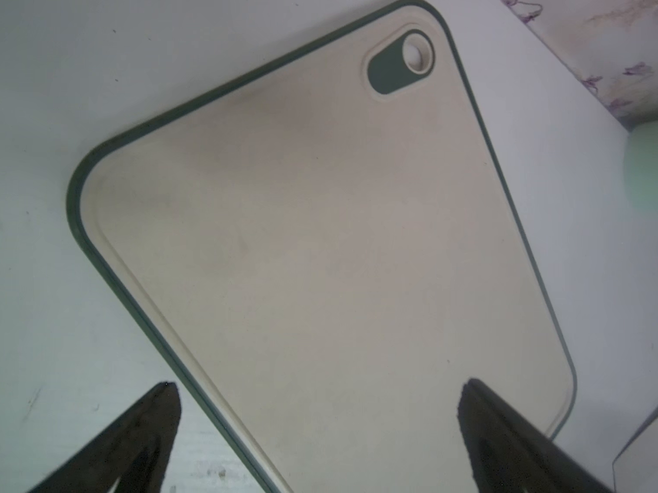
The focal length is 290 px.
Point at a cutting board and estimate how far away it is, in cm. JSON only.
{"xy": [295, 224], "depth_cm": 19.5}
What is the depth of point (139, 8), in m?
0.163
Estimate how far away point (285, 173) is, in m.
0.193
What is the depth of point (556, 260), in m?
0.298
